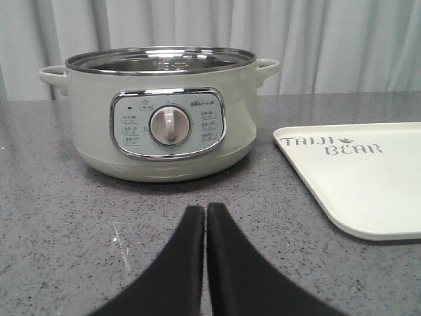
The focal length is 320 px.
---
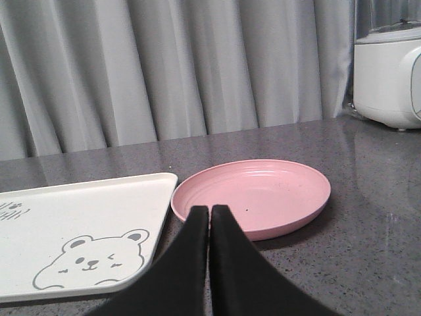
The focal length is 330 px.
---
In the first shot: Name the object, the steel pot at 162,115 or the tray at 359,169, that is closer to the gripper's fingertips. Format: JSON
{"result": "steel pot"}

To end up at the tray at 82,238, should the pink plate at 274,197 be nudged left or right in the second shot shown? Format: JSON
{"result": "left"}

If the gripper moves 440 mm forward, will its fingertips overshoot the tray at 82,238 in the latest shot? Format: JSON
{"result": true}

